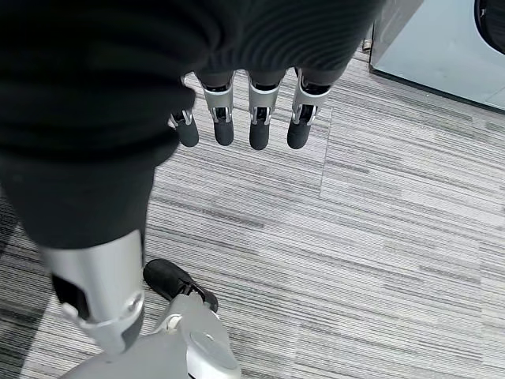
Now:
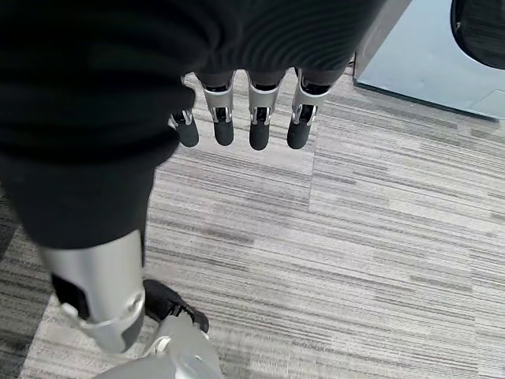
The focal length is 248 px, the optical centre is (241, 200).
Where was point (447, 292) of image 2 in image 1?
[455, 283]
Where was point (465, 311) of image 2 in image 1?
[472, 302]
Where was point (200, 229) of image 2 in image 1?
[211, 211]
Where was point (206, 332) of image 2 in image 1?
[215, 311]
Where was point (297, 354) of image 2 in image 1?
[304, 336]
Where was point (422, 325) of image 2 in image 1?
[429, 314]
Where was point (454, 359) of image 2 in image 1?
[460, 348]
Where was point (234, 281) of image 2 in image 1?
[244, 264]
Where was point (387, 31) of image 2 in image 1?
[408, 16]
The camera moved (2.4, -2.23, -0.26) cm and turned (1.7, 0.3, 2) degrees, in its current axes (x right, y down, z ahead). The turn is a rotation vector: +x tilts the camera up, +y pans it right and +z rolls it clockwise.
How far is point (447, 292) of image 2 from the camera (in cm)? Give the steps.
Match in image 1: (455, 283)
Lens distortion: small
Corrected for the turn = (455, 283) rotated by (-1.7, -0.3, -2) degrees = (458, 283)
Disparity in x = 458 - 447 = 11 px
Pixels from centre = 458 - 241 = 217 px
Depth = (focal length × move right - pixels from centre × move ahead) / disparity = (248 × 2.4 - 217 × (-0.26)) / 11 = (595.2 - (-56.42)) / 11 = 651.62 / 11 = 59.2 cm
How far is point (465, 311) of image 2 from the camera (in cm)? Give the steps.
Match in image 1: (472, 302)
Lens distortion: small
Corrected for the turn = (472, 302) rotated by (-1.7, -0.3, -2) degrees = (476, 302)
Disparity in x = 476 - 465 = 11 px
Pixels from centre = 476 - 241 = 235 px
Depth = (focal length × move right - pixels from centre × move ahead) / disparity = (248 × 2.4 - 235 × (-0.26)) / 11 = (595.2 - (-61.1)) / 11 = 656.3 / 11 = 59.7 cm
